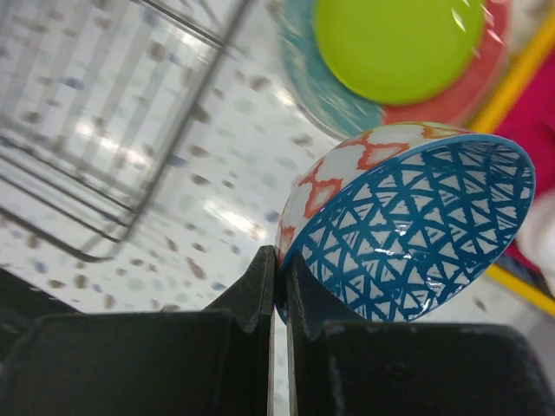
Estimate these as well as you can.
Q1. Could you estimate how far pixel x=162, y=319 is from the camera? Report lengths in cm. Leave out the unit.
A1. 3.4

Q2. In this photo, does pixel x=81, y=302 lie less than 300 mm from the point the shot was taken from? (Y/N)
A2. N

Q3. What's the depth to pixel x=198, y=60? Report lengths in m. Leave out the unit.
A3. 0.349

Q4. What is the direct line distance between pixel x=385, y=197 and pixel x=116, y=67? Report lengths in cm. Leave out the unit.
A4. 32.5

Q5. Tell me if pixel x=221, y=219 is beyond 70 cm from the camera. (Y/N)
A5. N

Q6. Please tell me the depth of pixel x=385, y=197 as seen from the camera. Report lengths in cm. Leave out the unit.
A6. 16.9

